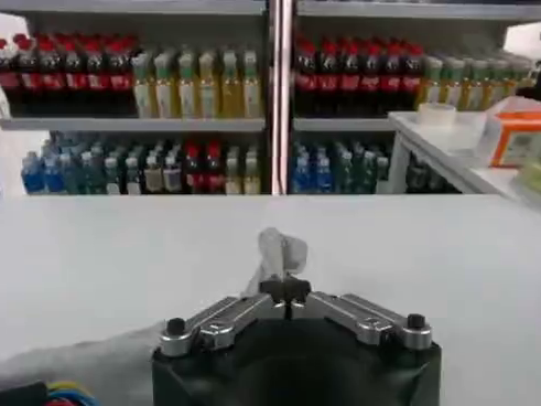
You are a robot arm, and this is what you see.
I want to know how far the surface at column 435, row 225 is from the surface at column 204, row 19. Answer in inches. Number only. 50.8
Which is farther out, the surface at column 209, row 220 or the surface at column 353, row 191? surface at column 353, row 191
nearer the camera? the surface at column 435, row 225 or the surface at column 147, row 33 surface at column 435, row 225
How much farther than the surface at column 338, row 217 is the surface at column 247, row 66 from the camera, in inches? Number only. 27.3
